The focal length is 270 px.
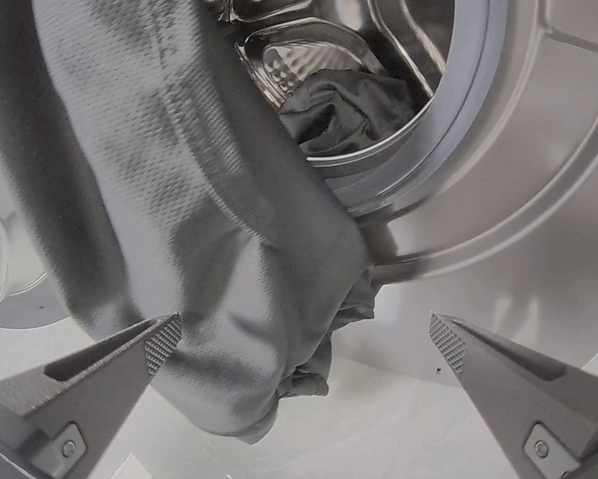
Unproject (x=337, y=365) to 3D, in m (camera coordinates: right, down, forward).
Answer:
(0.062, 0.209, 0.431)

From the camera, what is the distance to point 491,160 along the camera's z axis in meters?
0.117

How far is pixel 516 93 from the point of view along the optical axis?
88 millimetres

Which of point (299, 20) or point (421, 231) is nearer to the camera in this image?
point (421, 231)

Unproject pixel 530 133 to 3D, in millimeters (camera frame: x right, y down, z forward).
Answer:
(113, -45, 97)

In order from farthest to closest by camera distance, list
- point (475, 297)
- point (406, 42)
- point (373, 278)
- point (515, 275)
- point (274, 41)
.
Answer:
point (274, 41) → point (406, 42) → point (373, 278) → point (475, 297) → point (515, 275)

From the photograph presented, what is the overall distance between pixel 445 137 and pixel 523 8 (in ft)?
0.239

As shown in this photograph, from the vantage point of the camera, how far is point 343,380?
41.0 cm

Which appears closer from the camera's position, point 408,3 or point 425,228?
point 425,228

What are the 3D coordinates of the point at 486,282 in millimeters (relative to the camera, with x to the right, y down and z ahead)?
(135, 37, 175)

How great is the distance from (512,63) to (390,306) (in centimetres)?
22.0

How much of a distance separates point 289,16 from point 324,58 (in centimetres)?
9.5

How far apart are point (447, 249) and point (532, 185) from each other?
7.1 centimetres

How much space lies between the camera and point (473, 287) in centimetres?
18.3

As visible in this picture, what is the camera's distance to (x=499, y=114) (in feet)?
0.327

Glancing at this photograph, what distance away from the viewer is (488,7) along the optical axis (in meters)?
0.069

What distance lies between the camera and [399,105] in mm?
246

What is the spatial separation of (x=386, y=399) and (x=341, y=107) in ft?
1.320

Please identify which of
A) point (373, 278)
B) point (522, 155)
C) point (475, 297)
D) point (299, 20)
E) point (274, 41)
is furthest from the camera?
point (274, 41)

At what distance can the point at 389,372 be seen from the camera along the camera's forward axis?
1.290 ft

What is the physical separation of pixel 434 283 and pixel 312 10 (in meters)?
0.412

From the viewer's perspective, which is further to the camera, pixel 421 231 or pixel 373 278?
pixel 373 278

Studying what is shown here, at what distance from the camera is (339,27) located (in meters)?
0.318
